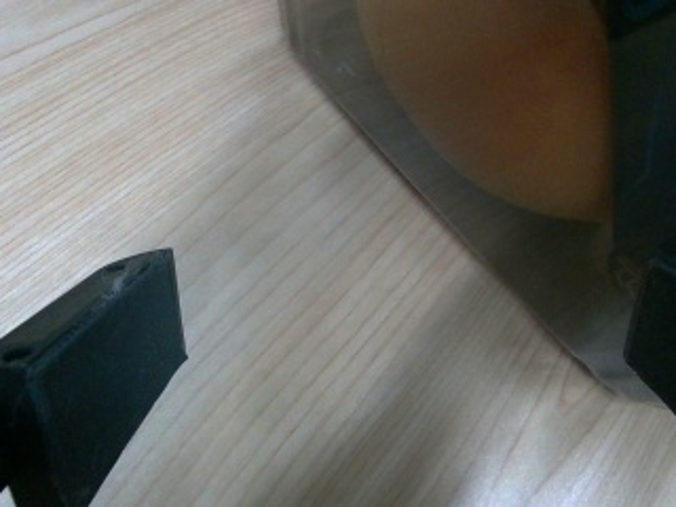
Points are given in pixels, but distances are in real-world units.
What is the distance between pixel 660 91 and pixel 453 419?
0.097 meters

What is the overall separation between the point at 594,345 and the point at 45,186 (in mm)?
172

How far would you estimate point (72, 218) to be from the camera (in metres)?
0.145

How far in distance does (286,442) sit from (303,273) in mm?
49

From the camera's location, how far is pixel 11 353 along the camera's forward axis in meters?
0.060

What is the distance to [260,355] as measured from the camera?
5.29 inches

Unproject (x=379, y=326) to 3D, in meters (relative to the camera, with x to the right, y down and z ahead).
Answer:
(0.013, 0.022, 0.141)

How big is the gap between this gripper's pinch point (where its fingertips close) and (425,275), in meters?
0.038

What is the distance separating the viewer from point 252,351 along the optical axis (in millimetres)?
135

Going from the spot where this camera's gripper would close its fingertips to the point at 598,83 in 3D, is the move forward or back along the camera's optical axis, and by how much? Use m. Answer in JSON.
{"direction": "back", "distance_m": 0.027}

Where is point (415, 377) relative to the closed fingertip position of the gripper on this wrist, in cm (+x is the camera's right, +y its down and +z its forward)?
(0.8, 2.9, 2.3)

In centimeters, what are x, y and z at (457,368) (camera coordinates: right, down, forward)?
(3.6, 3.5, 13.8)

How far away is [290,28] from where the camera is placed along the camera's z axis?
6.62 inches

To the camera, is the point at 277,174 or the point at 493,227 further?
the point at 277,174

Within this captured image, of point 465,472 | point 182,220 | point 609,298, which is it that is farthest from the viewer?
point 182,220

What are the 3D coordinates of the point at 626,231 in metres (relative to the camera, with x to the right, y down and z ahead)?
(0.055, -0.004, 0.085)

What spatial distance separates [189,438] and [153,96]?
11.6cm

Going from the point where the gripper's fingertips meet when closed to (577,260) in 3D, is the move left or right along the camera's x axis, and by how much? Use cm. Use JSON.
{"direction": "right", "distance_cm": 3.8}

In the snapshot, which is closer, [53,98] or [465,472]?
[465,472]

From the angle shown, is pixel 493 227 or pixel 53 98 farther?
pixel 53 98

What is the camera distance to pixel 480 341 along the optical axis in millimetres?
141

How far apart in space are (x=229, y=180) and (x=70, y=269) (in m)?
0.054

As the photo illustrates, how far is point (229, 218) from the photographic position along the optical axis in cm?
15.0

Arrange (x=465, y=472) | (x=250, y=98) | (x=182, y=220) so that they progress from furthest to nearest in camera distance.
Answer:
(x=250, y=98) > (x=182, y=220) > (x=465, y=472)

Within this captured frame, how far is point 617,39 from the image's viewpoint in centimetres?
7.9

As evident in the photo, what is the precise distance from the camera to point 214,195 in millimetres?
153

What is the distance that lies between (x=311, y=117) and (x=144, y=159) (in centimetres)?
5.9
